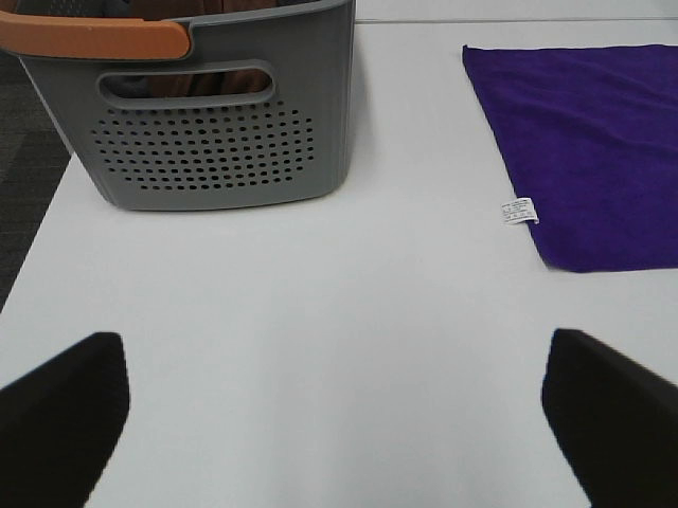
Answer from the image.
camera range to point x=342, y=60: 377 mm
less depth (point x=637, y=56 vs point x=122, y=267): point x=122, y=267
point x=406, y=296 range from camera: 414 mm
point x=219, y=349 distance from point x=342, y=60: 229 mm
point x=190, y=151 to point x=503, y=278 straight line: 270 mm
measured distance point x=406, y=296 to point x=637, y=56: 437 mm
